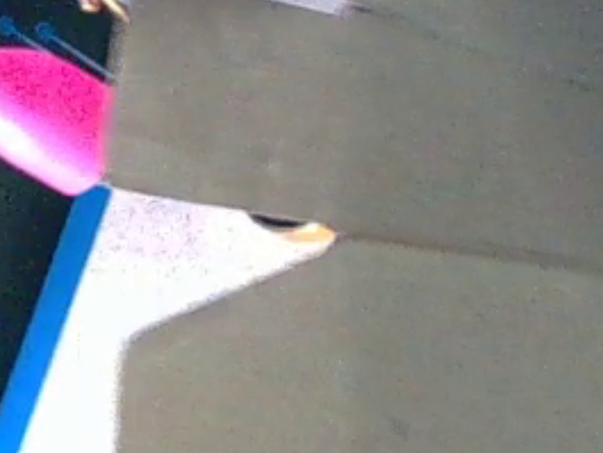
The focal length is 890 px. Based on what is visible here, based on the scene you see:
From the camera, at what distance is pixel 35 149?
1.955 ft

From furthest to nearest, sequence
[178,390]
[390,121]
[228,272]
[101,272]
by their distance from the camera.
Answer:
[101,272], [228,272], [390,121], [178,390]

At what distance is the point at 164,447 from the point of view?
0.176 metres

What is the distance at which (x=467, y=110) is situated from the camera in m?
0.214

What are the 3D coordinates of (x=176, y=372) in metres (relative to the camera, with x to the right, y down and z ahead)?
(-0.025, 0.029, 0.178)

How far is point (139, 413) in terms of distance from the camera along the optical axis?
0.575ft

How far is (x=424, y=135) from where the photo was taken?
0.207 meters

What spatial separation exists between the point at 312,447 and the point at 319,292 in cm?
3.2

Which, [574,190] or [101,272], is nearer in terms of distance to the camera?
[574,190]

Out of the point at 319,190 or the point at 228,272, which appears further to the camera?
the point at 228,272

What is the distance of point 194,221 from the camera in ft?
2.514

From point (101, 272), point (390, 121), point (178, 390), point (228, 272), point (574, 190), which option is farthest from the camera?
point (101, 272)

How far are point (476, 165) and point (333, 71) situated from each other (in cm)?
4.4

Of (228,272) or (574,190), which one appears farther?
(228,272)

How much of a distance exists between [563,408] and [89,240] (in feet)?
2.286

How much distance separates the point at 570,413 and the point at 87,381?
0.610 meters

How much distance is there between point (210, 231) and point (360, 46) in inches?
21.90

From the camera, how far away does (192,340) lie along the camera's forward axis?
180 mm

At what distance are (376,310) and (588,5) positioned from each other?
106 millimetres

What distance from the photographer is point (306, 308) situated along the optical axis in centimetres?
18.8

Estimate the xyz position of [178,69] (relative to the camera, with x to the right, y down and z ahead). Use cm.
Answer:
(-2.5, -3.2, 18.4)

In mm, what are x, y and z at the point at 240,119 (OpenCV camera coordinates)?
(-13, -22, 188)

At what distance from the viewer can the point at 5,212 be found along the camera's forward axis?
33.81 inches
